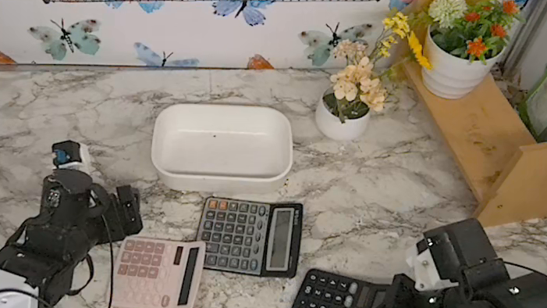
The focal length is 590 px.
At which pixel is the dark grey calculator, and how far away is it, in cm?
(260, 237), 96.3 cm
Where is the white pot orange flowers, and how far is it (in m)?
(466, 37), 0.999 m
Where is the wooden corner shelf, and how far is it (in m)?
(515, 174), 0.864 m
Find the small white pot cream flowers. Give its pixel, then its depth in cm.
(352, 97), 97.8 cm
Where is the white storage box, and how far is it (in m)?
(198, 148), 1.088 m
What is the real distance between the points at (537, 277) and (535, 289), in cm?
2.1
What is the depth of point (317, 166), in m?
1.079
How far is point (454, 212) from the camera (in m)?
1.018
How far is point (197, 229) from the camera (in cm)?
98.8
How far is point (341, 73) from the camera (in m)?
0.986
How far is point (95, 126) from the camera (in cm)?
114.0
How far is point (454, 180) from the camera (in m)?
1.059
